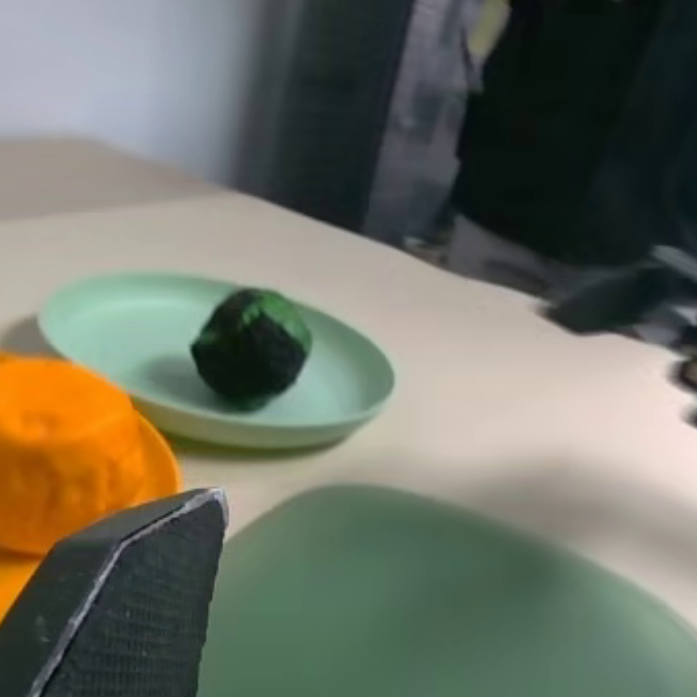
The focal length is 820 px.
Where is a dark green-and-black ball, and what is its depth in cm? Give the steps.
Location: (254, 345)
Endpoints: (211, 389), (293, 307)
Apparent size = sqrt((293 - 211)^2 + (389 - 307)^2) = 116 px
Actual size: about 5.9 cm
Depth = focal length * actual size / apparent size = 820 * 5.9 / 116 = 41.7 cm
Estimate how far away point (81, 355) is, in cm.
40.5
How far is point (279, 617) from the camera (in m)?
0.291
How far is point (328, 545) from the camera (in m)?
0.340
